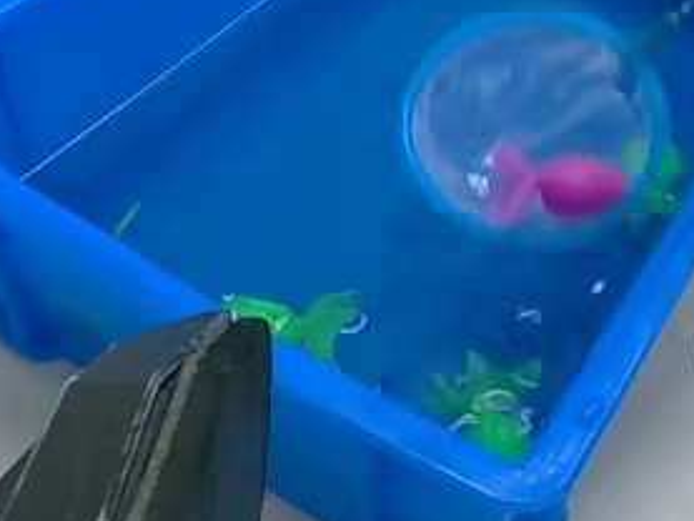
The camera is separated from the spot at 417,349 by 24.9 centimetres.
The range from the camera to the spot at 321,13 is 34.6 centimetres.
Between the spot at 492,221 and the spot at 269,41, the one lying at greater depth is the spot at 269,41.
